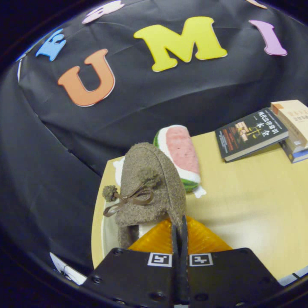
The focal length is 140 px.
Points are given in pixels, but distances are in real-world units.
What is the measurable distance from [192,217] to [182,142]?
0.279 m

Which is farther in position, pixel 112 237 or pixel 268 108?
pixel 268 108

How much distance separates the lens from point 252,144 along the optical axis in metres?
0.368

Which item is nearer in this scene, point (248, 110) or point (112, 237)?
point (112, 237)

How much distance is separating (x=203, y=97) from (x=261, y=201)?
0.562m

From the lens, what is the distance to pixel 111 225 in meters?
0.315

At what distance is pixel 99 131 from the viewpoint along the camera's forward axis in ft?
2.471

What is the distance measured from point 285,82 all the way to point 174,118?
705 millimetres

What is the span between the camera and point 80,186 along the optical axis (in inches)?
33.39

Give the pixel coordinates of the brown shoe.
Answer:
[149,188]

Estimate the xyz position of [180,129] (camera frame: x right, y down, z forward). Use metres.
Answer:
(0.098, -0.105, 0.506)

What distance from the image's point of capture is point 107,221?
316 mm

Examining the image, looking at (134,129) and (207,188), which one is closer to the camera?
(207,188)

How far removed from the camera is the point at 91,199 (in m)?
0.899

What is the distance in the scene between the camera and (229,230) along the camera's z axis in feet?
0.895

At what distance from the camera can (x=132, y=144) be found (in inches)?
31.88

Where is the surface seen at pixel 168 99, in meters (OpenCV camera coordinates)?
(0.056, -0.296, 0.605)

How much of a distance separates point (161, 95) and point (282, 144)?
0.581 meters
